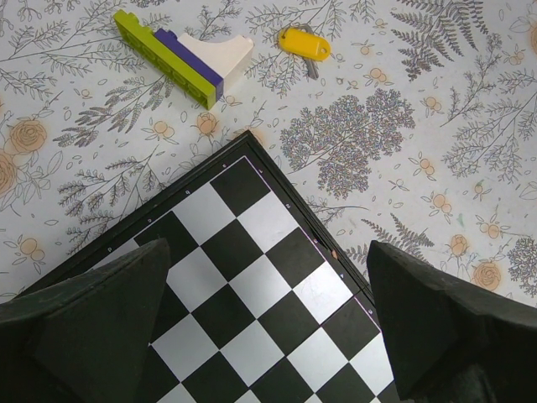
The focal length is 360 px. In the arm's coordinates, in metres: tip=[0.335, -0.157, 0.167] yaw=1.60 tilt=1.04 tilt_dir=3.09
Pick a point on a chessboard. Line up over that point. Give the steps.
Chessboard: at (268, 337)
Spot straight below the gripper: (244, 256)
Error right in the picture ≈ 0.019 m
Error up in the picture ≈ -0.063 m
Picture right, in the arm's axes = (cos(yaw), sin(yaw)) = (cos(1.60), sin(1.60)) = (-0.029, 1.000)
Picture up, in the arm's axes = (-sin(yaw), cos(yaw)) = (-1.000, -0.029)
Move = error right · picture right + error up · picture up = 0.019 · (-0.029, 1.000) + (-0.063) · (-1.000, -0.029) = (0.062, 0.021) m
Target = tip + move = (0.335, -0.157) + (0.062, 0.021) = (0.397, -0.136) m
Length of the move = √(0.062² + 0.021²) = 0.065 m
Lined up to begin with (within 0.02 m)? 0.065 ≥ 0.02, so no
